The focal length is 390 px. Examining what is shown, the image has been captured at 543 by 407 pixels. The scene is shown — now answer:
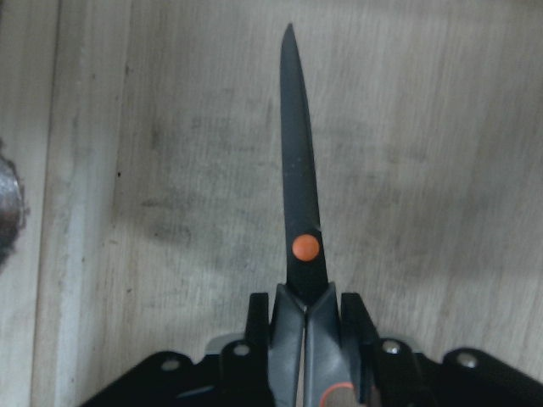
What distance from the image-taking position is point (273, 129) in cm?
17.2

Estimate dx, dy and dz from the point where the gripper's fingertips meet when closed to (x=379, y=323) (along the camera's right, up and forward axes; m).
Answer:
(0.036, 0.003, 0.020)

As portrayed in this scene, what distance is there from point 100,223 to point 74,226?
0.021 m

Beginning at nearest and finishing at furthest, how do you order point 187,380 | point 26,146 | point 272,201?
point 187,380, point 26,146, point 272,201

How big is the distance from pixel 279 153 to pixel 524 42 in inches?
4.55

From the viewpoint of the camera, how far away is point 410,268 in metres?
0.178

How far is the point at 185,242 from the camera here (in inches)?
7.04

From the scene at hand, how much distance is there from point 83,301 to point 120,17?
11.9cm

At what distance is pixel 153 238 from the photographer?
179 millimetres

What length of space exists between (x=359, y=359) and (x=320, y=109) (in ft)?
0.334

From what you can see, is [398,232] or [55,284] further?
[398,232]

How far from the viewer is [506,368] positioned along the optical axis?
0.336ft

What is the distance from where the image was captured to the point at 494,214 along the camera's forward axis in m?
0.175

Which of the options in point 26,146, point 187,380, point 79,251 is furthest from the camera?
point 79,251

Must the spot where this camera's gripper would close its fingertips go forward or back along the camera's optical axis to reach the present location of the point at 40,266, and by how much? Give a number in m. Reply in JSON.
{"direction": "back", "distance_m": 0.019}

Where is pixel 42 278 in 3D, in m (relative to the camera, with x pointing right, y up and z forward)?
(-0.085, -0.028, 0.143)

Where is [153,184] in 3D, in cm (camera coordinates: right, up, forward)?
(-5.4, 0.8, 17.6)

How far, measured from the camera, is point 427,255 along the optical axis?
0.177m

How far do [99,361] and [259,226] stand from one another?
0.099 m

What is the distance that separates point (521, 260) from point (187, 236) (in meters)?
0.152

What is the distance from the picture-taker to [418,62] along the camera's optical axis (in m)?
0.168

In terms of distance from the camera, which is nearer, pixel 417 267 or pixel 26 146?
pixel 26 146

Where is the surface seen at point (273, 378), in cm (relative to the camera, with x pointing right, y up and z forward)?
(-0.1, -6.5, 14.3)

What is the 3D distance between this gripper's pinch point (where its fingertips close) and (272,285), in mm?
31

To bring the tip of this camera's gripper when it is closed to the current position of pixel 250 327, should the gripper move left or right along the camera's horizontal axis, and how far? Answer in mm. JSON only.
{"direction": "left", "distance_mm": 20}

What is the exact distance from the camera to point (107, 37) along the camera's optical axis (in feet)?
0.501

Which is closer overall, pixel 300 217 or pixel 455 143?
pixel 300 217
